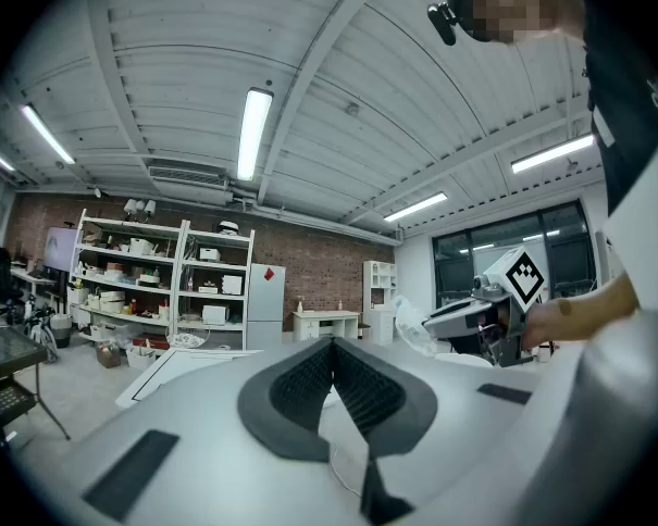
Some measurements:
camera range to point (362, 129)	147 cm
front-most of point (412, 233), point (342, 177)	Point (342, 177)
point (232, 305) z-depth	246 cm
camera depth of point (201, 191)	203 cm
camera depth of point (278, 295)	239 cm
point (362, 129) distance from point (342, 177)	90 cm
